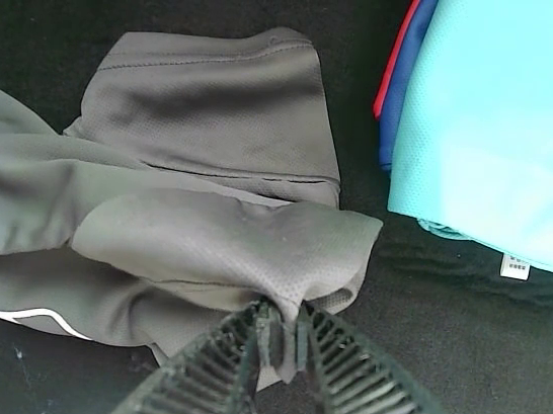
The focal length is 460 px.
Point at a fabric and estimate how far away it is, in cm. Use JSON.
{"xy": [500, 139], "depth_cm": 19.1}
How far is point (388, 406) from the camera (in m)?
0.09
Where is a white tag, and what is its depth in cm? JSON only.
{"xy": [514, 268], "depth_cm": 22.9}
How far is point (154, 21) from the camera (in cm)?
22.9
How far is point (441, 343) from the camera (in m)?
0.26
